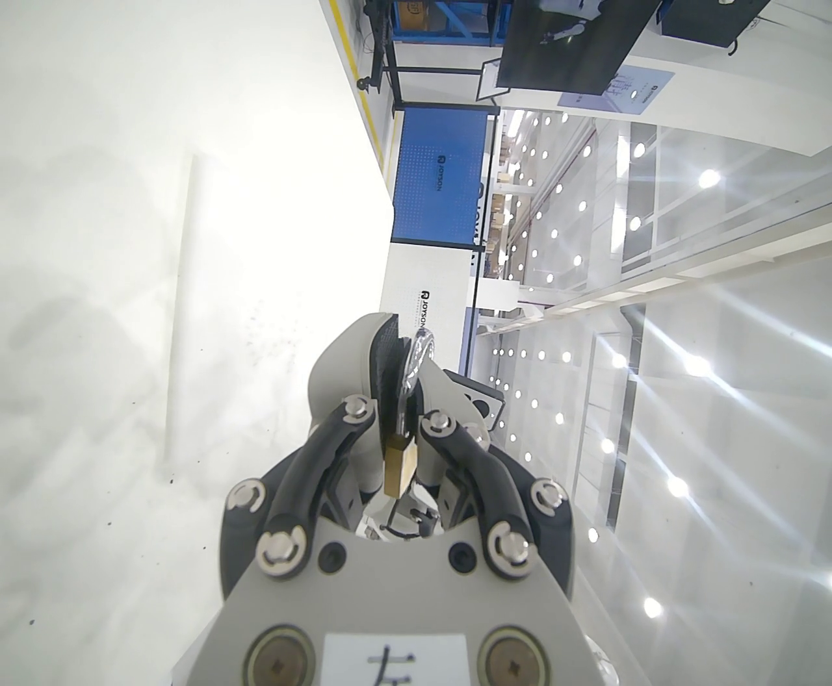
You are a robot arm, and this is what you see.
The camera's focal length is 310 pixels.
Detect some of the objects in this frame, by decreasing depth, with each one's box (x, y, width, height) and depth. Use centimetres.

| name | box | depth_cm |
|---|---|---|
| white partition panel | [382, 244, 89, 127] | 364.6 |
| blue partition panel | [393, 108, 95, 137] | 359.3 |
| blue metal shelf | [393, 0, 118, 45] | 250.0 |
| cardboard box | [397, 1, 32, 30] | 248.1 |
| black monitor | [497, 0, 162, 95] | 201.4 |

